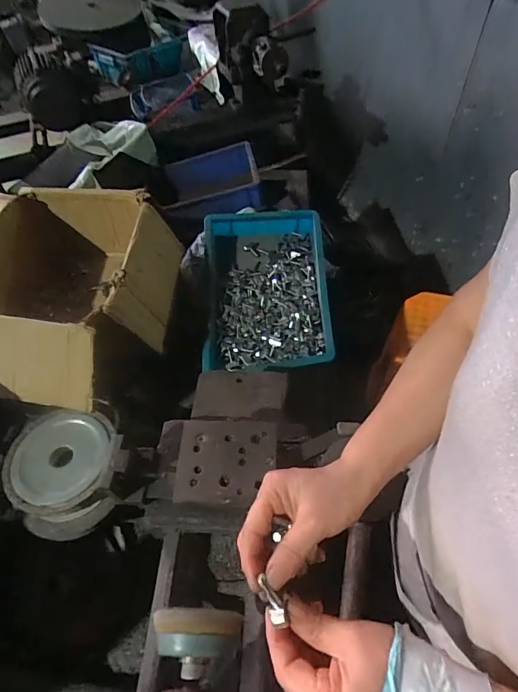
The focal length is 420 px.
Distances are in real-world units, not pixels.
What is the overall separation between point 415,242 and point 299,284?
2.905 ft

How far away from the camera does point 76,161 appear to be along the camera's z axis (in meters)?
1.29

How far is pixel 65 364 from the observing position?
0.64m

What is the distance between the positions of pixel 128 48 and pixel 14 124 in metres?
0.53

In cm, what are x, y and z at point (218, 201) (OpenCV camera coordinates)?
(-10.0, -35.8, 102.6)

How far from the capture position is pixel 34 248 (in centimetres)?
82.3

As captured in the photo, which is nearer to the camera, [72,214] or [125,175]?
[72,214]

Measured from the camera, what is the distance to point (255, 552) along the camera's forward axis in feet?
1.01

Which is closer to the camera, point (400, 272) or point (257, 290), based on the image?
point (257, 290)

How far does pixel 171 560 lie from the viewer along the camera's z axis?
1.536ft

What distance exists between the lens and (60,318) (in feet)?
2.83

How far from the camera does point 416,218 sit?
150.4cm

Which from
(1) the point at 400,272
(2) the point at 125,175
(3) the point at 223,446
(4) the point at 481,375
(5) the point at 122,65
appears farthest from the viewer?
(5) the point at 122,65

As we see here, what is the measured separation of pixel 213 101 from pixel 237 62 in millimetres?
162

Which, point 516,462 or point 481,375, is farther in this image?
point 481,375

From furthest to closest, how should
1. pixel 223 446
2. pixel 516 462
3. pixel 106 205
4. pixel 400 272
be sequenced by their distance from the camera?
pixel 400 272, pixel 106 205, pixel 223 446, pixel 516 462

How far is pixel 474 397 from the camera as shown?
8.79 inches

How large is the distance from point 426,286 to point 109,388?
3.972ft

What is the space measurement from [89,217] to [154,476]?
629 millimetres

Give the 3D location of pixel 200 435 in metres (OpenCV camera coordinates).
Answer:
(-0.068, 0.104, 0.487)

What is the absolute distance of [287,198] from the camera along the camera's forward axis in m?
1.15

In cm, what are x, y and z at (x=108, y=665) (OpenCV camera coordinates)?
(-20.7, 43.8, 58.1)

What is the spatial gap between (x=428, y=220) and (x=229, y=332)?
39.08 inches
